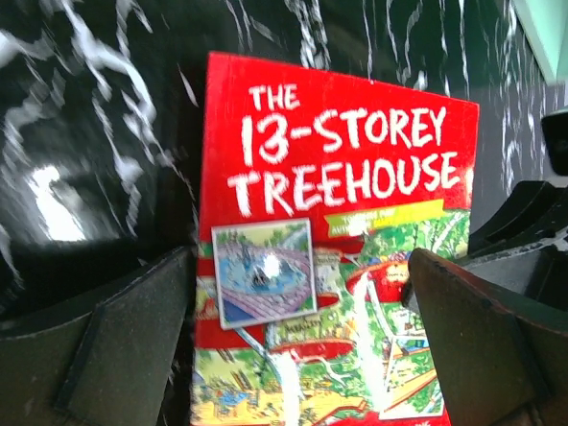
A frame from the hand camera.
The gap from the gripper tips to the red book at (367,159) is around 4.9 cm.
